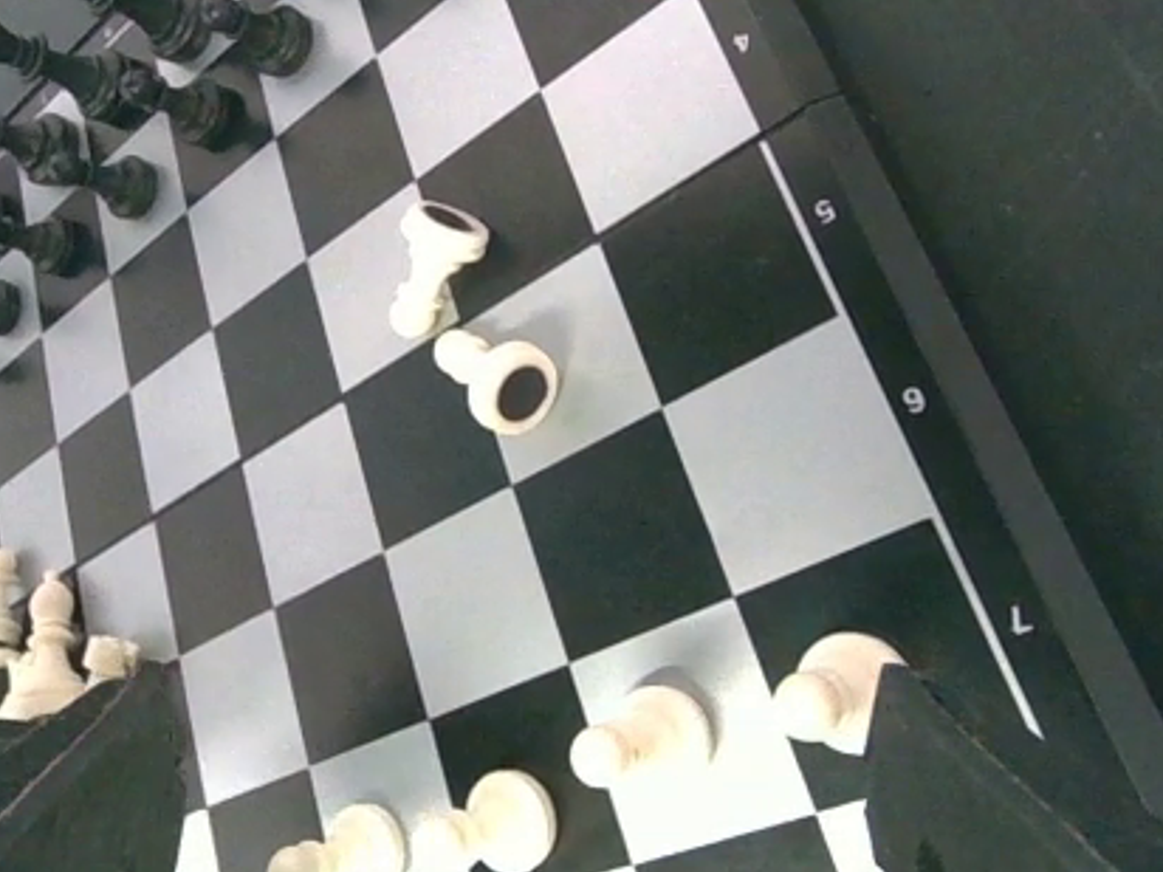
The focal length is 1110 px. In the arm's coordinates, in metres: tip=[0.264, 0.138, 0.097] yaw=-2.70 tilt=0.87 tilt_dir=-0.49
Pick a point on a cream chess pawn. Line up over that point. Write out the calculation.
Cream chess pawn: pixel (825, 701)
Where the gripper would land: (768, 689)
Offset right in the picture ≈ 0.007 m
Offset up in the picture ≈ -0.001 m
Picture right, in the arm's axes = (cos(yaw), sin(yaw)) = (cos(-2.70), sin(-2.70)) = (-0.904, -0.427)
Picture up, in the arm's axes = (-sin(yaw), cos(yaw)) = (0.427, -0.904)
Move = offset right × picture right + offset up × picture up = 0.007 × (-0.904, -0.427) + (-0.001) × (0.427, -0.904) = (-0.007, -0.002) m
Target = tip + move = (0.264, 0.138) + (-0.007, -0.002) = (0.257, 0.136) m
Distance to move = √((-0.007)² + (-0.002)²) = 0.007 m
Lined up already (within 0.02 m)? 0.007 < 0.02, so yes
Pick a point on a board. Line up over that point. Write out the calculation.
Board: pixel (385, 602)
Where the gripper would land: (768, 689)
Offset right in the picture ≈ -0.084 m
Offset up in the picture ≈ 0.010 m
Picture right, in the arm's axes = (cos(yaw), sin(yaw)) = (cos(-2.70), sin(-2.70)) = (-0.904, -0.427)
Picture up, in the arm's axes = (-sin(yaw), cos(yaw)) = (0.427, -0.904)
Move = offset right × picture right + offset up × picture up = -0.084 × (-0.904, -0.427) + 0.010 × (0.427, -0.904) = (0.080, 0.027) m
Target = tip + move = (0.264, 0.138) + (0.080, 0.027) = (0.344, 0.165) m
Distance to move = √(0.080² + 0.027²) = 0.084 m
Lined up already (within 0.02 m)? 0.084 ≥ 0.02, so no
